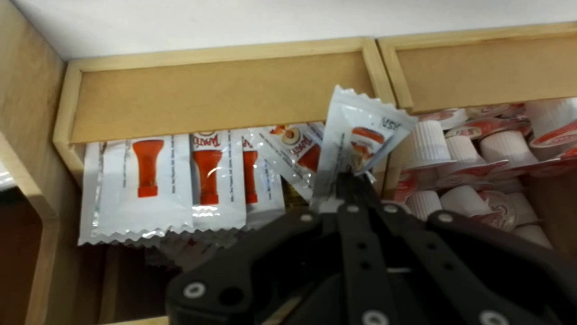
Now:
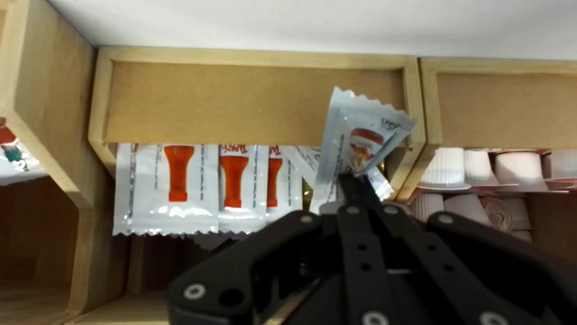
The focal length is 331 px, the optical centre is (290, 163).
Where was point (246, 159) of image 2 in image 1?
[219, 152]
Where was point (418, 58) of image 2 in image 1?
[375, 38]
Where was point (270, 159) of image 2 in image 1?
[245, 151]
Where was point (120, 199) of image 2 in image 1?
[87, 206]
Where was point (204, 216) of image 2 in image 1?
[176, 209]
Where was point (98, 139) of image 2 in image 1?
[64, 139]
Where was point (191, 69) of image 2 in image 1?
[159, 71]
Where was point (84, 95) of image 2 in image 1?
[51, 100]
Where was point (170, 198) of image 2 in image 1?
[139, 194]
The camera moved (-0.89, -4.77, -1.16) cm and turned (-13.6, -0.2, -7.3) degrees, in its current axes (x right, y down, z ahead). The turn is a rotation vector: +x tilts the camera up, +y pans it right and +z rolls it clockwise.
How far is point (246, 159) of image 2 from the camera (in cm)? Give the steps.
Same point in image 1: (219, 152)
Lens distortion: small
Corrected for the turn = (219, 152) rotated by (13.6, 0.2, 7.3) degrees = (225, 62)
Disparity in y = 62 - 159 = -97 px
Pixels from centre = 62 - 163 = -101 px
Depth = (focal length * move down - pixels from centre * move ahead) / disparity = (331 * (-4.77) - (-101) * (-1.16)) / (-97) = (-1578.87 - 117.16) / (-97) = -1696.03 / (-97) = 17.5 cm
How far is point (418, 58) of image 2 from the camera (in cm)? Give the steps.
Same point in image 1: (375, 38)
Lens distortion: small
Corrected for the turn = (375, 38) rotated by (13.6, 0.2, 7.3) degrees = (410, -48)
Disparity in y = -48 - 58 = -106 px
Pixels from centre = -48 - 163 = -211 px
Depth = (focal length * move down - pixels from centre * move ahead) / disparity = (331 * (-4.77) - (-211) * (-1.16)) / (-106) = (-1578.87 - 244.76) / (-106) = -1823.63 / (-106) = 17.2 cm
